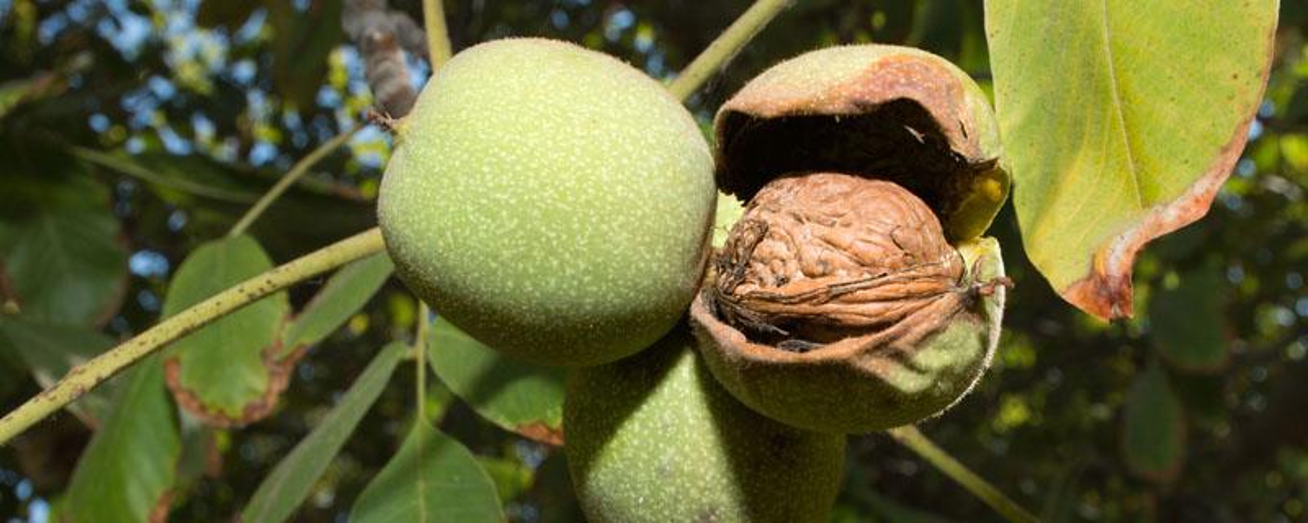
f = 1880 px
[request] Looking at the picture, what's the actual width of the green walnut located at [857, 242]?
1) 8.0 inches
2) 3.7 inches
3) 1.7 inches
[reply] 3
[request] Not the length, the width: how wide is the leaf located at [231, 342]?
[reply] 1.0 inches.
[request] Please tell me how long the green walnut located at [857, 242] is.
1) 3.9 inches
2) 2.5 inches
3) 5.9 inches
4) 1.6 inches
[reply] 2
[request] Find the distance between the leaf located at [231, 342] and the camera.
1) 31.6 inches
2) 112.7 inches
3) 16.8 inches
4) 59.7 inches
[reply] 3
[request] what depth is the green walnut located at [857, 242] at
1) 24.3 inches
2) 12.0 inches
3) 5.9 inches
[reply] 2
